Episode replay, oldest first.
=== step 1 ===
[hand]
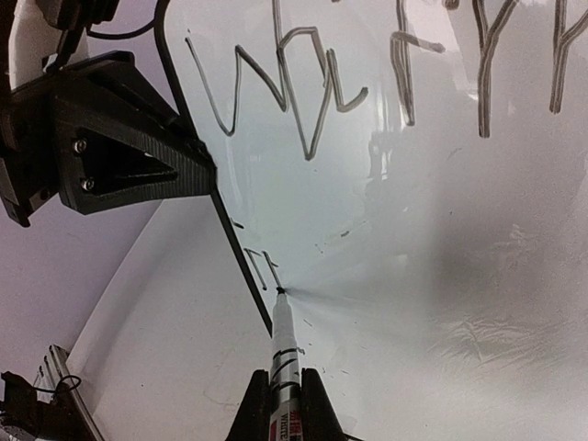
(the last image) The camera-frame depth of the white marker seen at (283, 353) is 10 centimeters.
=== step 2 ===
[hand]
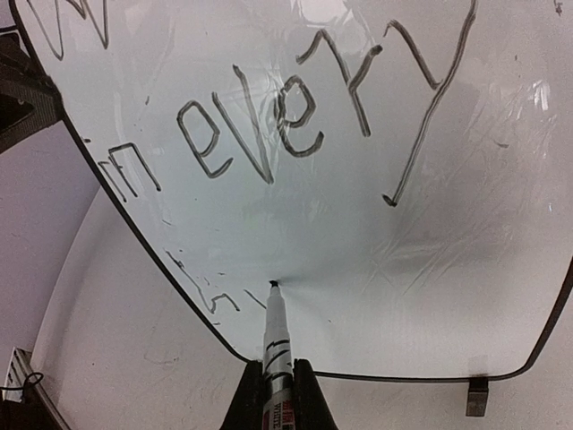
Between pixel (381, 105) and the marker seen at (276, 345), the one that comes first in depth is pixel (381, 105).
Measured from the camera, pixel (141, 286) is 36 centimeters away.
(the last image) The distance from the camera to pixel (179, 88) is 9 centimeters.
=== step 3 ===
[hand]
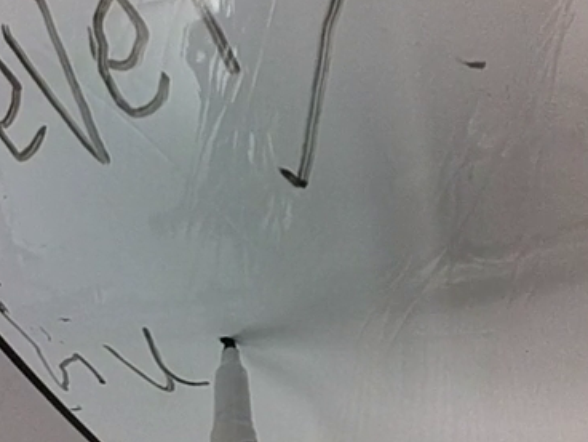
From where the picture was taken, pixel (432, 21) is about 8 centimeters away.
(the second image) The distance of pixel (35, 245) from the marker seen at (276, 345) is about 62 centimeters.
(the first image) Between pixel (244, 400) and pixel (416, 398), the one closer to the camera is pixel (244, 400).
